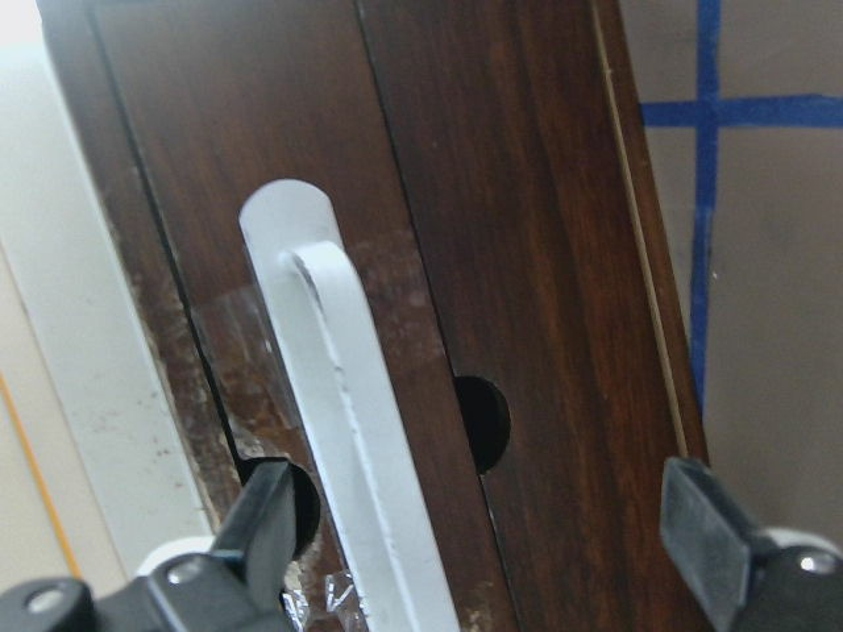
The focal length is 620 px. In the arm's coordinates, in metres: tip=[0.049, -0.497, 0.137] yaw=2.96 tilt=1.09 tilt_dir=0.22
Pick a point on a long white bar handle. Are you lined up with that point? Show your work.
Long white bar handle: at (308, 282)
Spot straight below the gripper: (818, 315)
Gap right in the image ≈ -0.052 m
Gap up in the image ≈ 0.034 m
Image right, in the arm's axes = (cos(yaw), sin(yaw)) = (cos(2.96), sin(2.96)) = (-0.984, 0.181)
Image up, in the arm's axes = (-sin(yaw), cos(yaw)) = (-0.181, -0.984)
Move = gap right × image right + gap up × image up = -0.052 × (-0.984, 0.181) + 0.034 × (-0.181, -0.984) = (0.045, -0.043) m
Goal = tip + move = (0.049, -0.497) + (0.045, -0.043) = (0.094, -0.540) m
Distance to move = √(0.045² + (-0.043)²) = 0.062 m
Lined up (within 0.02 m)? 0.062 ≥ 0.02, so no
